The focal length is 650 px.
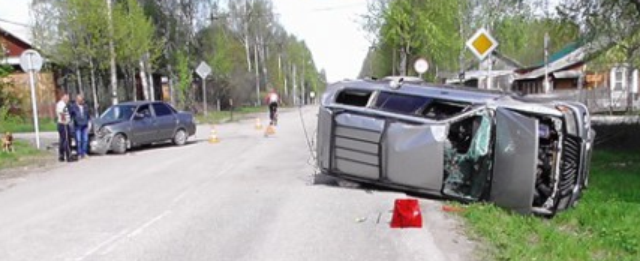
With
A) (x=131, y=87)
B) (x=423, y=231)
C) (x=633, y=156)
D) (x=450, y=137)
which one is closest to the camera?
(x=423, y=231)

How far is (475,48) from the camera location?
45.8 feet

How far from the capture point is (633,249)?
7.02 m

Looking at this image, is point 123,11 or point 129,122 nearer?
point 129,122

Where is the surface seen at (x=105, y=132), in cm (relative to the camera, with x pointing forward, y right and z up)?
(1824, -616, -6)

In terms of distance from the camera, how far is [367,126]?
9906mm

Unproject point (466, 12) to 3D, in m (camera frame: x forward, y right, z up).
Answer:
(38.18, 8.49, 6.82)

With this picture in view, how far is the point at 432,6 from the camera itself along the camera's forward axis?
35402mm

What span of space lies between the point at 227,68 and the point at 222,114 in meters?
4.46

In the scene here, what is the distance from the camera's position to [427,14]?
3557cm

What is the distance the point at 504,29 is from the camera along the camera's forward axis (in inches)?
1267

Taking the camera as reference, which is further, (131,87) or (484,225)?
(131,87)

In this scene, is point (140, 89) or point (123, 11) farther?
point (140, 89)

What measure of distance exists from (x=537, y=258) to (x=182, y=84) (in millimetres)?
36562

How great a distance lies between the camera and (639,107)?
34.7m

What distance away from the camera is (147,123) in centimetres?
1946

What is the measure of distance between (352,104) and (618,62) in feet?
66.8

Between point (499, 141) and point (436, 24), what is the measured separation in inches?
1120

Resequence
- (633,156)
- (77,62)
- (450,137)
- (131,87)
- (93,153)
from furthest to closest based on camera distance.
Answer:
(131,87)
(77,62)
(93,153)
(633,156)
(450,137)

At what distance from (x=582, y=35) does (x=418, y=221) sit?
9.74 metres

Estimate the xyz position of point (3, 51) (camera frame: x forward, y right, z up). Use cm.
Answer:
(3472, -1743, 434)

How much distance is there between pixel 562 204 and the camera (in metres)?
9.04

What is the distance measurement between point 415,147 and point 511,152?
140 centimetres
